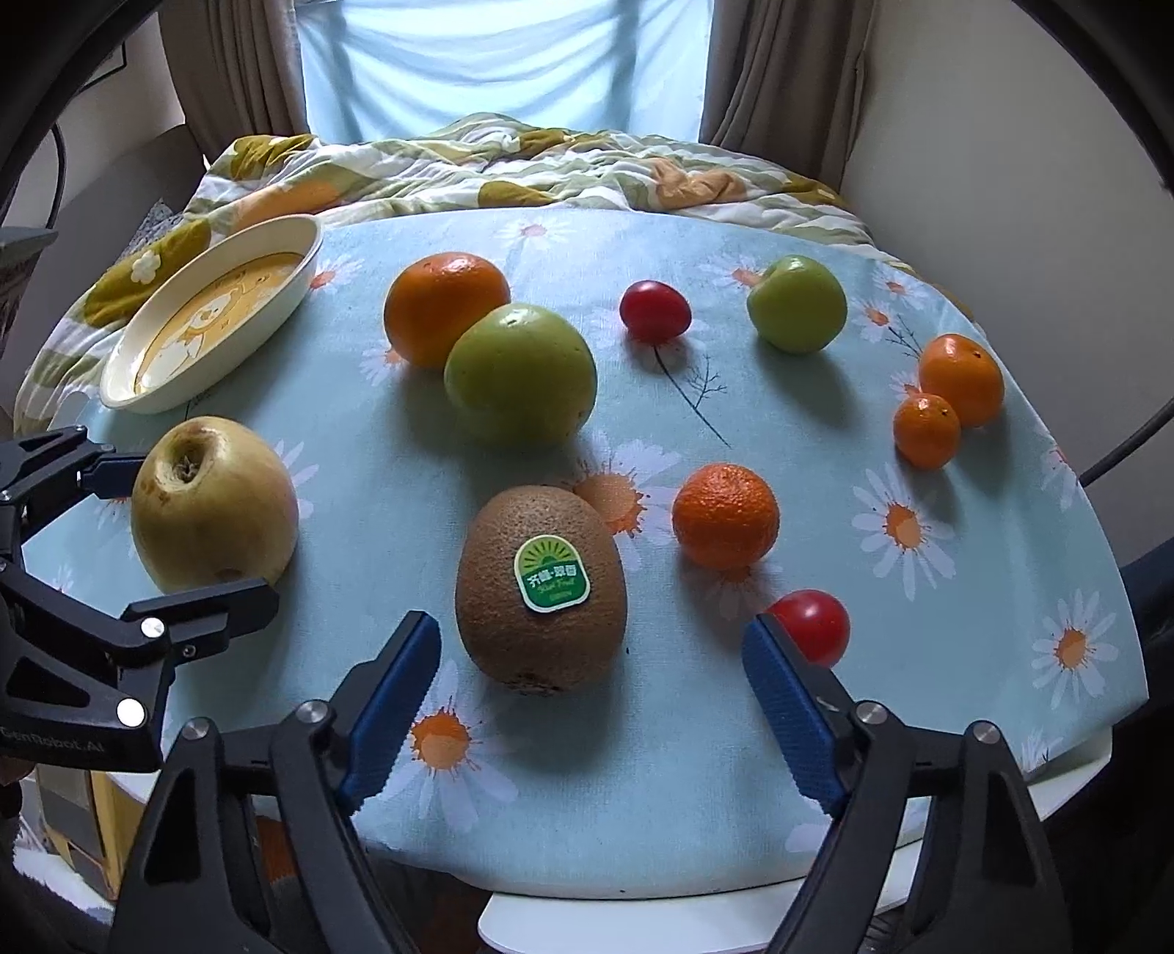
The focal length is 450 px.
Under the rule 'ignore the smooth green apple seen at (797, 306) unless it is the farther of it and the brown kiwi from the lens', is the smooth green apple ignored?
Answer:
No.
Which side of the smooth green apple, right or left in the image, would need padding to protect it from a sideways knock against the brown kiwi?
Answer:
Left.
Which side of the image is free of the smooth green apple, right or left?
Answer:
Left.
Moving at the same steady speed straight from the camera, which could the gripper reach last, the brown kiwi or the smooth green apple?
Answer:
The smooth green apple.
